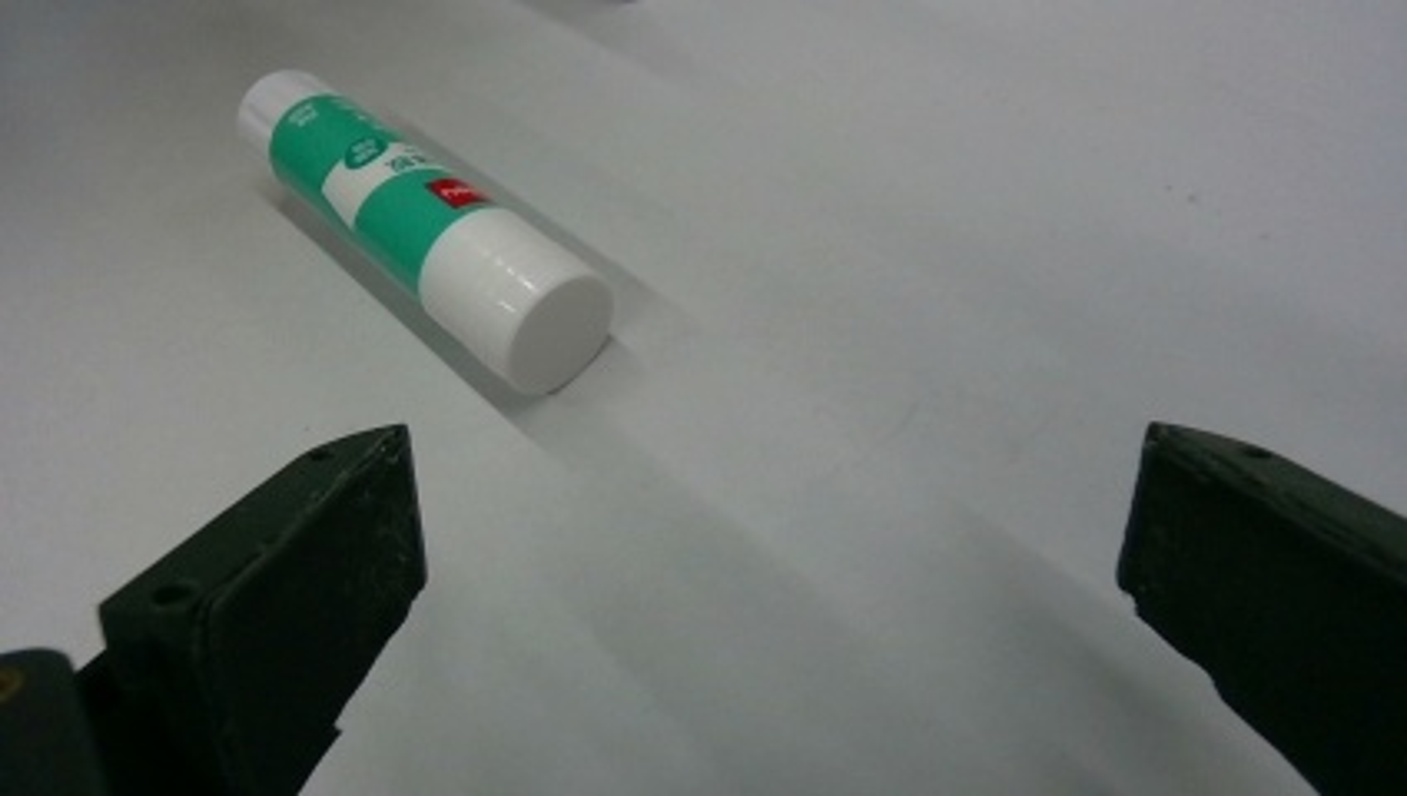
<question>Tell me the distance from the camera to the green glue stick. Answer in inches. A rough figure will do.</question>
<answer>5 inches, roughly.</answer>
